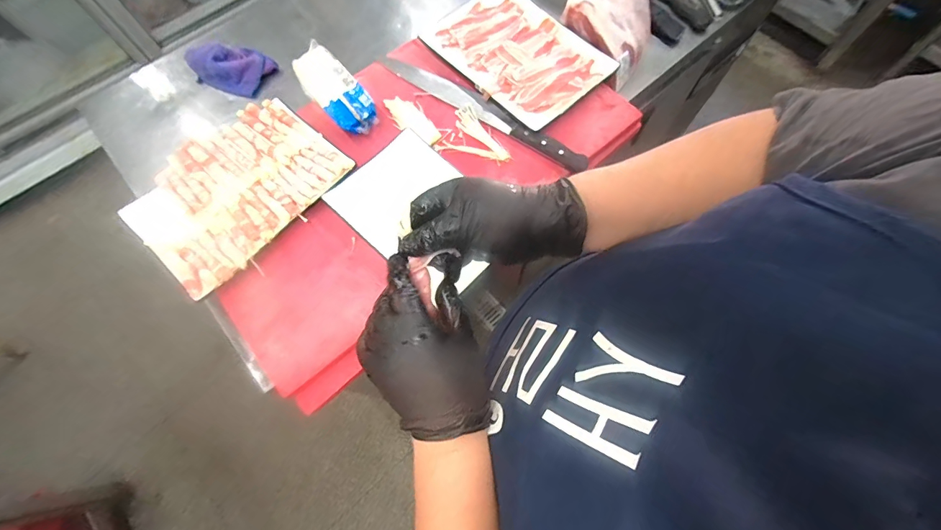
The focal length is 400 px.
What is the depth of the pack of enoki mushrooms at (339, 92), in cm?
67.6
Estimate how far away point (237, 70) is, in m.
0.742
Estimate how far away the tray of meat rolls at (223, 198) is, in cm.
61.0
